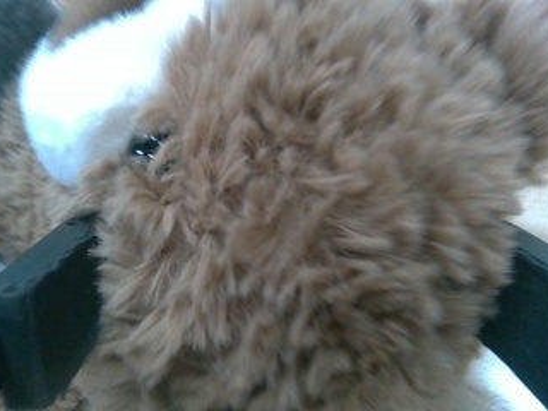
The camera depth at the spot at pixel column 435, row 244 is 7.0 centimetres.
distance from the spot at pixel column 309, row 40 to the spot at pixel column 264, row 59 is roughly 0.9 centimetres
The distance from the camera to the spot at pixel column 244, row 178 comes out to 6.8 centimetres.
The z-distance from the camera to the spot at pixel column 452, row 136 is 7.1 centimetres.
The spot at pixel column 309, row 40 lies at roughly 6.8 centimetres from the camera.
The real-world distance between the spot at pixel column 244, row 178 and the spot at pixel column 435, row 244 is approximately 3.7 centimetres.
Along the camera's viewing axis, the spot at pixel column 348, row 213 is 6.9 centimetres out.
